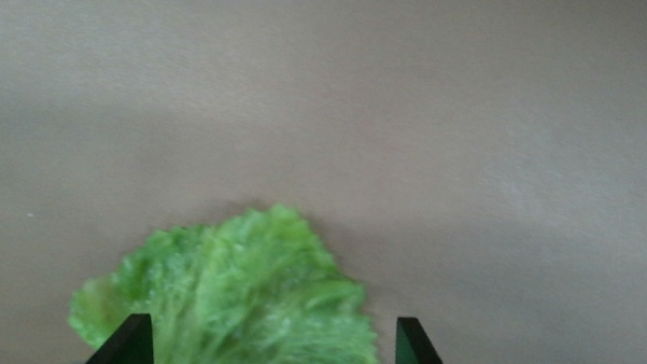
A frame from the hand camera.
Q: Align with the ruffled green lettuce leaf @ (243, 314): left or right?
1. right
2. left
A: 2. left
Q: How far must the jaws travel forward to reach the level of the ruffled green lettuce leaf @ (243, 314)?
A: 0.5 cm
